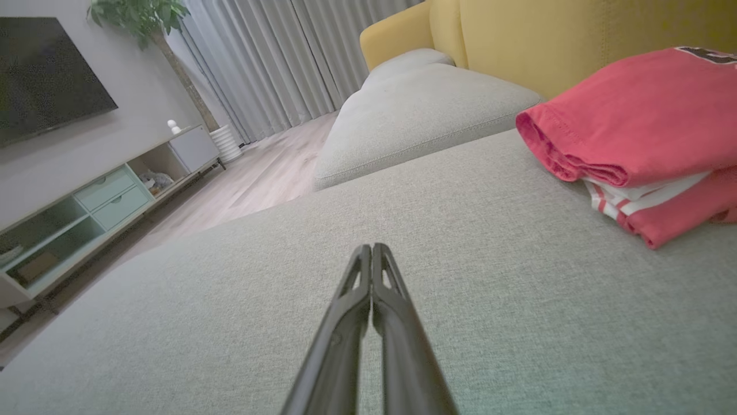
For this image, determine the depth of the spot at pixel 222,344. 23.1 cm
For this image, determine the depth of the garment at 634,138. 19.1 cm
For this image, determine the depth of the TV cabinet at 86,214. 170.3 cm
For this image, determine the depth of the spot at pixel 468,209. 25.6 cm
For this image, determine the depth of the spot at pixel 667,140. 17.7 cm
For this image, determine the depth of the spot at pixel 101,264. 184.1 cm
